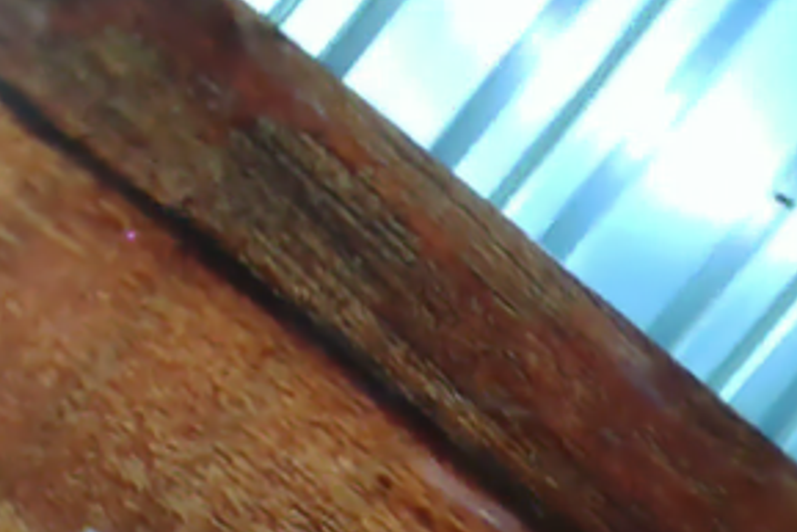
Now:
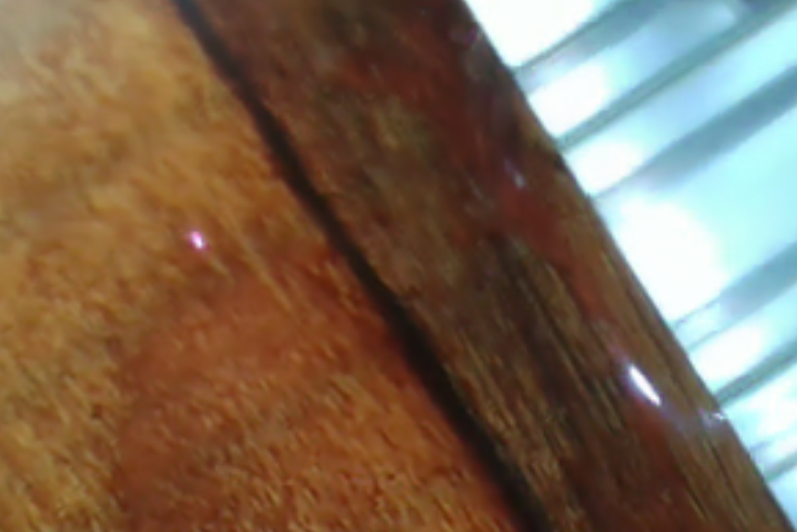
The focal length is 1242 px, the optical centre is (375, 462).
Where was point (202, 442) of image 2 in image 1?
[46, 398]
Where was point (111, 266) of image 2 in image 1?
out of view
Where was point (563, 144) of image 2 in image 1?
[276, 17]
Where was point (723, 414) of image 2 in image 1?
[504, 215]
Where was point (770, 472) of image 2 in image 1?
[562, 253]
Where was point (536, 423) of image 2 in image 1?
[337, 280]
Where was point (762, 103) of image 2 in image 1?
out of view
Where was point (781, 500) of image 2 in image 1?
[581, 275]
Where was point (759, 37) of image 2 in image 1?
out of view
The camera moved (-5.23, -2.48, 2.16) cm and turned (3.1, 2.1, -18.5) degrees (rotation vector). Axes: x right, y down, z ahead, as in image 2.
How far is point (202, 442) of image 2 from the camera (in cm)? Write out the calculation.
Match in image 1: (46, 398)
Lens distortion: small
Corrected for the turn = (46, 398) rotated by (-3.1, -2.1, 18.5) degrees = (26, 355)
Disparity in x = 26 - 202 = -176 px
Pixels from centre = 26 - 375 = -349 px
Depth = (focal length × move right - pixels from centre × move ahead) / disparity = (1242 × (-5.23) - (-349) × 2.16) / (-176) = (-6495.66 - (-753.84)) / (-176) = -5741.82 / (-176) = 32.6 cm
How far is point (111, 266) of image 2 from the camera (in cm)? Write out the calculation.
Match in image 1: out of view, so can't triangulate
Estimated depth ≈ 32.7 cm
